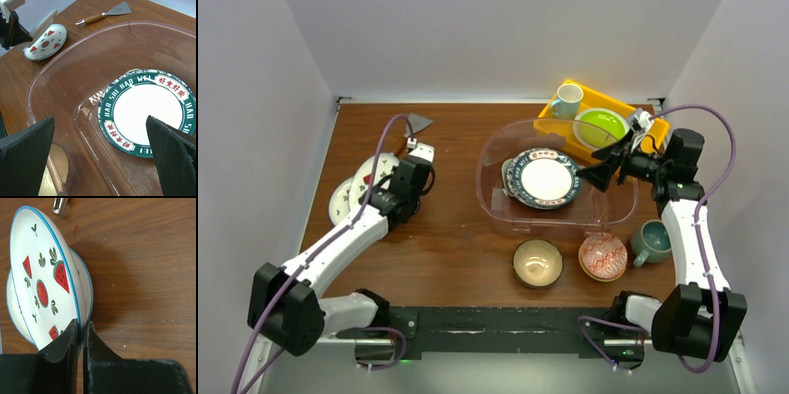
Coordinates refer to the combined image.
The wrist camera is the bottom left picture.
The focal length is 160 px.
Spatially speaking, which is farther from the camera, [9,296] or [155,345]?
[9,296]

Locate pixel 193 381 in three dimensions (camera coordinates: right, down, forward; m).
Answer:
(0.137, 0.124, 0.232)

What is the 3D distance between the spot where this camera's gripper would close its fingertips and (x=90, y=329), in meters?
0.035

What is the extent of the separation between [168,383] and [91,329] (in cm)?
8.6

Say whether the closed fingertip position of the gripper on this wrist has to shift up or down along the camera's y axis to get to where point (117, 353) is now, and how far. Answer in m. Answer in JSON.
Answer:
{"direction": "down", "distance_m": 0.072}

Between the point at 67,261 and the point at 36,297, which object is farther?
the point at 36,297

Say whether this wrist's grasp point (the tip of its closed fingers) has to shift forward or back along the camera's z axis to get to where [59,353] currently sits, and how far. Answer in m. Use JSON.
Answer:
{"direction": "back", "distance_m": 0.075}

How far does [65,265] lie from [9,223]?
1.051 feet

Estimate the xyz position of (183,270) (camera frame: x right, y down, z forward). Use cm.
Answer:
(12.2, -3.6, 23.0)

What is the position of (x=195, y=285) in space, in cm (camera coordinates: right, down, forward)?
(13.6, -1.5, 22.6)

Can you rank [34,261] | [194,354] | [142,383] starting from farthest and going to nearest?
[194,354] > [34,261] > [142,383]

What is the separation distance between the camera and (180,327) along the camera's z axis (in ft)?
0.771

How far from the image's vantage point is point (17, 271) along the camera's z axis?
244mm

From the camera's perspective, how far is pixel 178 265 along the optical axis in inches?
9.16

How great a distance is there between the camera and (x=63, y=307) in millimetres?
184

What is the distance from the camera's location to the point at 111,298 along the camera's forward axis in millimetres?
272

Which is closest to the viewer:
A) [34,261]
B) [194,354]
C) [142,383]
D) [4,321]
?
[142,383]

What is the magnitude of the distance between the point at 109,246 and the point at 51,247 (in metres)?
0.125

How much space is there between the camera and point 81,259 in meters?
0.277

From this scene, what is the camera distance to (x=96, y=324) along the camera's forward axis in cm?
28.4

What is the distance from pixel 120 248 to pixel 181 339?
0.549 ft

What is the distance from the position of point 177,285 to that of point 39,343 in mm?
220

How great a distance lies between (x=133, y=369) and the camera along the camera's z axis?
32 millimetres

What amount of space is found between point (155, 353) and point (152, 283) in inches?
4.30

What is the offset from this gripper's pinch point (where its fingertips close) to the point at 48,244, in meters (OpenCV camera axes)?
(-0.040, -0.082, 0.024)

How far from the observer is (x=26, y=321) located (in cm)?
24.8
